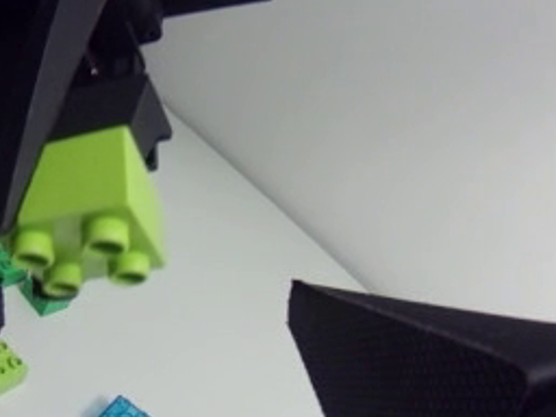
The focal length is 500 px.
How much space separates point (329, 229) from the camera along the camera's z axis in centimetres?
85.8

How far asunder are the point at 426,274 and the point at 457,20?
1.298 ft

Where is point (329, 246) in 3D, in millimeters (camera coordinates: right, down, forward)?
(90, 66, 858)

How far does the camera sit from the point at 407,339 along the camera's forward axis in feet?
0.231

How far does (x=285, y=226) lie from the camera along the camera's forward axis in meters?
0.833

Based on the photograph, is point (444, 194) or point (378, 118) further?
point (378, 118)

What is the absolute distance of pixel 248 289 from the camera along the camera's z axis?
601mm

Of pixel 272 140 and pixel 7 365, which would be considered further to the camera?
pixel 272 140

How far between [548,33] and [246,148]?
1.929ft

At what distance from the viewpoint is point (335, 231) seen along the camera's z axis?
851 millimetres

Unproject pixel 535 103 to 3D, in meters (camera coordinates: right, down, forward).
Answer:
(0.394, -0.142, 0.659)

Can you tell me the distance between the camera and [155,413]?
1.188 ft

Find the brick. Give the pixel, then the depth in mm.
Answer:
(96, 207), 89 mm

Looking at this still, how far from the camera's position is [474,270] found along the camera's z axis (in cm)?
72.3

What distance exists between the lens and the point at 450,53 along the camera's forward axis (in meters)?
0.723

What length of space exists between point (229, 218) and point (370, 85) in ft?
1.052

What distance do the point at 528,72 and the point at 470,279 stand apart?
1.042 feet

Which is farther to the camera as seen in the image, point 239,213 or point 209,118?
point 209,118
